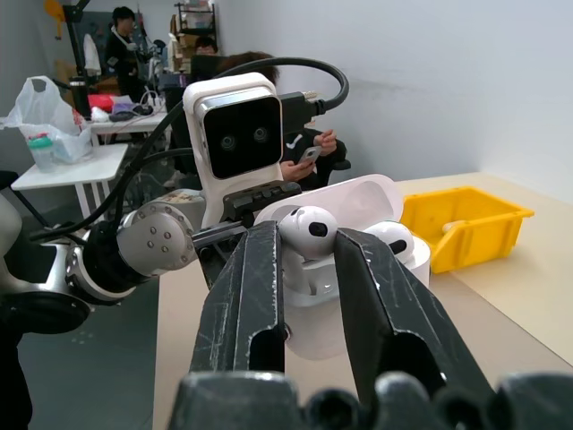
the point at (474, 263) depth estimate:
49 centimeters
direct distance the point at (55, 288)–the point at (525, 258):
58 centimeters
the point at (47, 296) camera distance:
29 centimeters
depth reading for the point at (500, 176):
83 centimeters
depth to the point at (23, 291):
28 centimeters
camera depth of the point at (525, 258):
51 centimeters
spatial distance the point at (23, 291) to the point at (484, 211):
61 centimeters
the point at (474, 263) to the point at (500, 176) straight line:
45 centimeters
